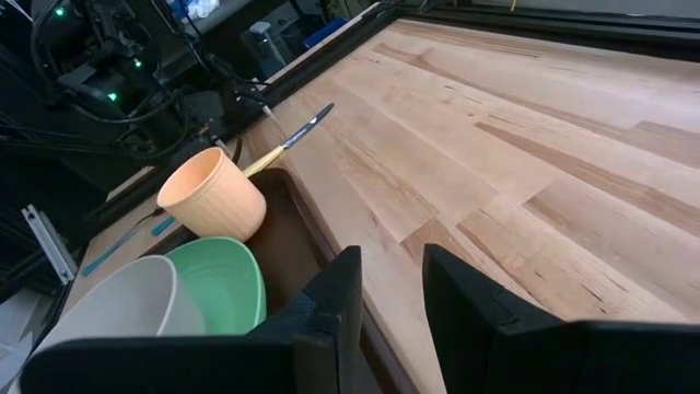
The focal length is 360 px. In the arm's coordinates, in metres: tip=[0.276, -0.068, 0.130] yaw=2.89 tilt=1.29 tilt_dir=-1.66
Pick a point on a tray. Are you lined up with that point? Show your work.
Tray: pixel (290, 246)
Spot straight below the gripper: below the image
Offset right in the image ≈ -0.158 m
Offset up in the image ≈ 0.176 m
Image right, in the arm's axes = (cos(yaw), sin(yaw)) = (cos(2.89), sin(2.89)) = (-0.969, 0.249)
Image up, in the arm's axes = (-sin(yaw), cos(yaw)) = (-0.249, -0.969)
Move = offset right * image right + offset up * image up = -0.158 * (-0.969, 0.249) + 0.176 * (-0.249, -0.969) = (0.109, -0.210) m
Target = tip + move = (0.276, -0.068) + (0.109, -0.210) = (0.385, -0.278) m
Length of the move = sqrt(0.109^2 + (-0.210)^2) = 0.237 m
Lined up (within 0.02 m)? 0.237 >= 0.02, so no
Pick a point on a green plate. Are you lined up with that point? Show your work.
Green plate: pixel (214, 262)
Spot straight below the gripper: below the image
Offset right in the image ≈ -0.237 m
Offset up in the image ≈ 0.171 m
Image right, in the arm's axes = (cos(yaw), sin(yaw)) = (cos(2.89), sin(2.89)) = (-0.969, 0.249)
Image up, in the arm's axes = (-sin(yaw), cos(yaw)) = (-0.249, -0.969)
Move = offset right * image right + offset up * image up = -0.237 * (-0.969, 0.249) + 0.171 * (-0.249, -0.969) = (0.187, -0.225) m
Target = tip + move = (0.276, -0.068) + (0.187, -0.225) = (0.463, -0.293) m
Length of the move = sqrt(0.187^2 + (-0.225)^2) = 0.293 m
Lined up (within 0.02 m)? 0.293 >= 0.02, so no
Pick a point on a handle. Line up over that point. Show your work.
Handle: pixel (264, 160)
Spot straight below the gripper: below the image
Offset right in the image ≈ -0.226 m
Offset up in the image ≈ 0.363 m
Image right, in the arm's axes = (cos(yaw), sin(yaw)) = (cos(2.89), sin(2.89)) = (-0.969, 0.249)
Image up, in the arm's axes = (-sin(yaw), cos(yaw)) = (-0.249, -0.969)
Move = offset right * image right + offset up * image up = -0.226 * (-0.969, 0.249) + 0.363 * (-0.249, -0.969) = (0.129, -0.408) m
Target = tip + move = (0.276, -0.068) + (0.129, -0.408) = (0.405, -0.476) m
Length of the move = sqrt(0.129^2 + (-0.408)^2) = 0.428 m
Lined up before moving (within 0.02 m)? 0.428 >= 0.02, so no
